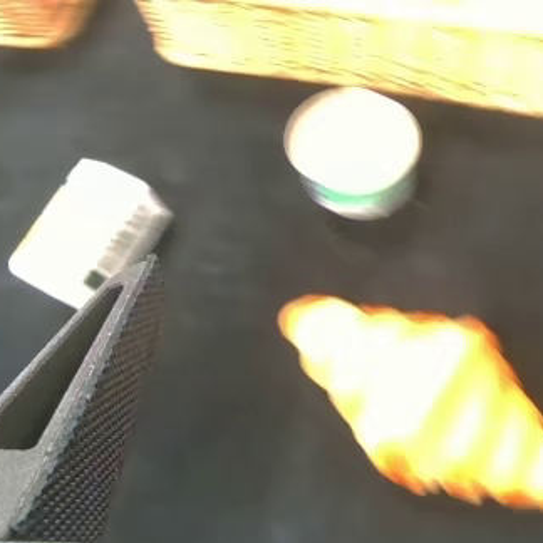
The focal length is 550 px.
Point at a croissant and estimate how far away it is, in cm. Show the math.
Location: (426, 403)
Edge pixels: (365, 451), (501, 351)
Apparent size = √((501 - 365)² + (451 - 351)²) = 169 px
Actual size ≈ 8.2 cm
Depth = focal length · actual size / apparent size = 550 · 8.2 / 169 = 26.7 cm
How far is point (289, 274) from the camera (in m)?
0.324
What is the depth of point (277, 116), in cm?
36.5
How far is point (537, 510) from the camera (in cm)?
26.1
